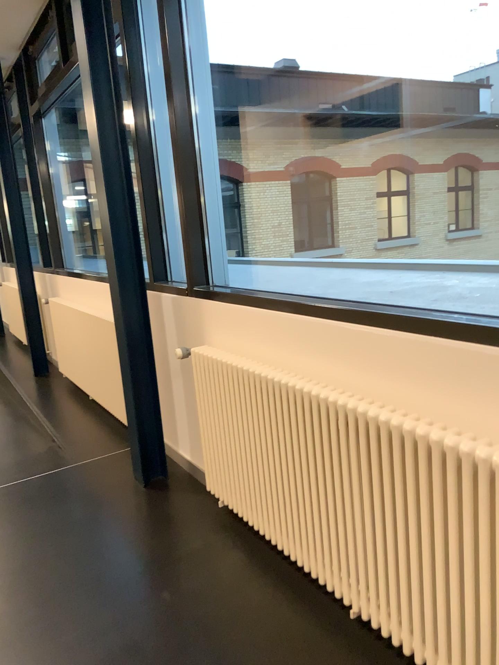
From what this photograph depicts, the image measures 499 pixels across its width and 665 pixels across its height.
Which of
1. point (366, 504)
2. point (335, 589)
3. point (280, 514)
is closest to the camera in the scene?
point (366, 504)

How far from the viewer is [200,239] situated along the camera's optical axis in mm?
2852

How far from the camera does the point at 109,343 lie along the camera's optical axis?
3.90 m

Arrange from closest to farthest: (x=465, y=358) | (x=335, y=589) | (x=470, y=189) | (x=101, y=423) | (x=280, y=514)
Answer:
(x=465, y=358) → (x=335, y=589) → (x=280, y=514) → (x=101, y=423) → (x=470, y=189)

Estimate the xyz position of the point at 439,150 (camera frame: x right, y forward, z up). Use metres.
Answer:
(1.62, 4.68, 1.48)

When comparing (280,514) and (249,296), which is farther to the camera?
(249,296)

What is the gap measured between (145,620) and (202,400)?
956 mm

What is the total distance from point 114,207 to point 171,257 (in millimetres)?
395

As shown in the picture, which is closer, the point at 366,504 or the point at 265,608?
the point at 366,504

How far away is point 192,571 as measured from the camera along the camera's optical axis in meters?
2.27

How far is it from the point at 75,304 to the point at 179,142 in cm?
204

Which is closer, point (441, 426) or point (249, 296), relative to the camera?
point (441, 426)

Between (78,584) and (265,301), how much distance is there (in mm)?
1389

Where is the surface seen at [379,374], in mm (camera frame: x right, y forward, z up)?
(405, 1698, -151)

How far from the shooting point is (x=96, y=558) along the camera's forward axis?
2420mm

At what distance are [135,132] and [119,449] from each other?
2.01 metres

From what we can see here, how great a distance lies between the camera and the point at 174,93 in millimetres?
2701

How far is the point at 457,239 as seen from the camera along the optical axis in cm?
475

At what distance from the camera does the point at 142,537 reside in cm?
255

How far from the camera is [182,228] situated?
9.21 ft

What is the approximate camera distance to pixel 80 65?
107 inches

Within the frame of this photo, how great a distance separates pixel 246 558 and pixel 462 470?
127 cm

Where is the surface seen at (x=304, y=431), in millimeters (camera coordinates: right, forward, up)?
(193, 1903, -367)
